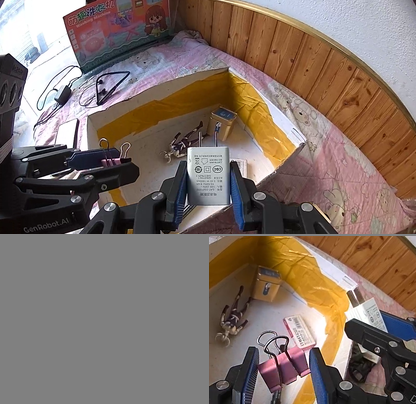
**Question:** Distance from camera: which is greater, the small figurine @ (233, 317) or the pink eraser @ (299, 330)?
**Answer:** The pink eraser.

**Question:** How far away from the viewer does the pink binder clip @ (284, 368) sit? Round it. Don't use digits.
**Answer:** Twelve centimetres.

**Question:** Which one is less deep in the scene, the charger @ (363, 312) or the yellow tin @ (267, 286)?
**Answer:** The charger.

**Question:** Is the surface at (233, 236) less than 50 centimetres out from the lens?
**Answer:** Yes.

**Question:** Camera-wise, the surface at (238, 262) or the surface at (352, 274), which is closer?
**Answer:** The surface at (238, 262).

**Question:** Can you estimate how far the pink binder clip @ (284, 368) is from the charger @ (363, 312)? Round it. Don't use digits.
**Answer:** Eight centimetres.

